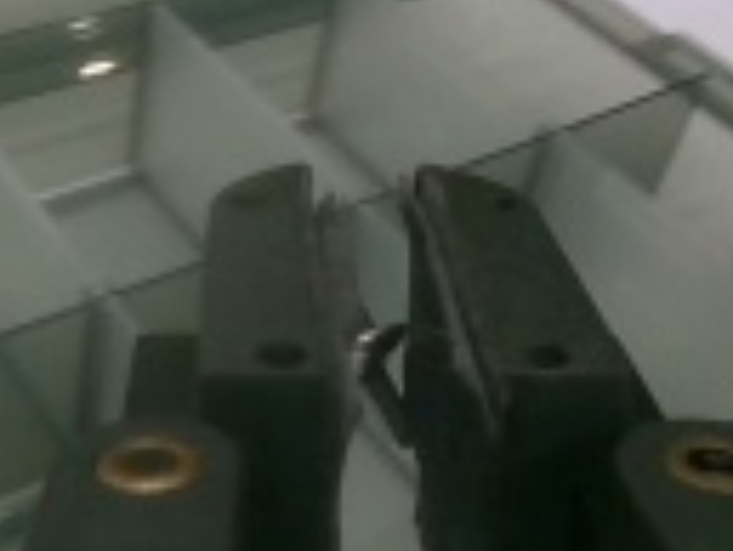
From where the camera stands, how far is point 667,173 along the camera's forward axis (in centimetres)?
27.0

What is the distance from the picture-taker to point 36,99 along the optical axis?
22.6 centimetres

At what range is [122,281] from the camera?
0.761 feet

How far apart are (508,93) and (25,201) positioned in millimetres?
96

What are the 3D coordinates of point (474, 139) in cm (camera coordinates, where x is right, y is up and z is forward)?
(2.1, 2.7, 24.3)

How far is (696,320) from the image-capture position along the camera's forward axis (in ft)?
0.71

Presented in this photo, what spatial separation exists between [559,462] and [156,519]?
0.081 feet

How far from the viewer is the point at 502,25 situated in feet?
0.95

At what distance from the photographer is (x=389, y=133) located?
26.1 centimetres

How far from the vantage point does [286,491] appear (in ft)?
0.25

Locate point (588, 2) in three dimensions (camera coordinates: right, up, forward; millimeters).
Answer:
(48, 60, 274)

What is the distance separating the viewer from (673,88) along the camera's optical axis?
0.25 metres

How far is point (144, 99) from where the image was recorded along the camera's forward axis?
0.24 metres

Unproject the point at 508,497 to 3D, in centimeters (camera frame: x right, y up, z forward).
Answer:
(0.8, -1.3, 7.6)

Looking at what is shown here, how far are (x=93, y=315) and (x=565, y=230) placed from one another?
98mm

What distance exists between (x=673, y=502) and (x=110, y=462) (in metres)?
0.03
